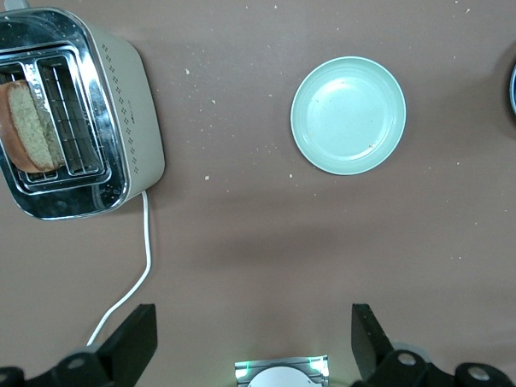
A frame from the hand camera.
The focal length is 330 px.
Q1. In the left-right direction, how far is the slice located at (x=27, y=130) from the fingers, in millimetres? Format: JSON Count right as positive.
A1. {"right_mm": -266}

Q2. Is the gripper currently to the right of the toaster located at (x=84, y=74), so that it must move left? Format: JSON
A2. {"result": true}

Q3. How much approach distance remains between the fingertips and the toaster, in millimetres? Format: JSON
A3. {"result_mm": 235}

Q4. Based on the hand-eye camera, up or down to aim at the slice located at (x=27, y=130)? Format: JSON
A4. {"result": "up"}

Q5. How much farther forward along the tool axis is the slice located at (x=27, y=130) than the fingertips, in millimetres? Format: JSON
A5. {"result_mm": 210}

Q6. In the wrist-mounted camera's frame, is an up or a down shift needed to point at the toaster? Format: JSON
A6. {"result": "up"}

